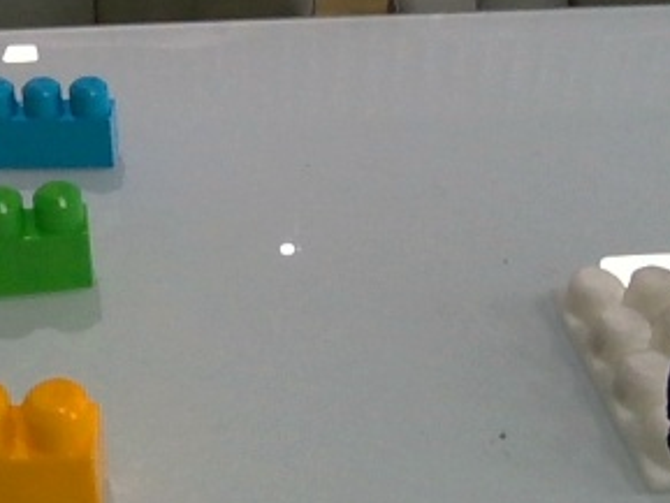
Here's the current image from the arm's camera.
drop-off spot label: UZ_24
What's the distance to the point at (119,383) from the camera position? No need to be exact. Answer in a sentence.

Measured from the camera, the point at (119,383) is 458mm away.

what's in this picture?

a few colorful toy bricks sit along the left of a shiny pale surface, with a bumpy white piece at the right edge.

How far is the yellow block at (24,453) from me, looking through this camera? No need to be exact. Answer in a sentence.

The yellow block at (24,453) appears at a camera distance of 363mm.

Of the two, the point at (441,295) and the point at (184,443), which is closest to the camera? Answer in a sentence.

Weighing the point at (441,295) against the point at (184,443) for camera distance, the nearer is the point at (184,443).

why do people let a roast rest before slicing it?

resting helps the meat hold on to its juices so it stays moist when cut.

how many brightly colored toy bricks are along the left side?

three bricks

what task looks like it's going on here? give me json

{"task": "handling or sorting toy building bricks on a table", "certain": false}

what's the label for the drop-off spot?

UZ_24

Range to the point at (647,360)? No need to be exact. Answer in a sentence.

In camera coordinates, the point at (647,360) has a depth of 472mm.

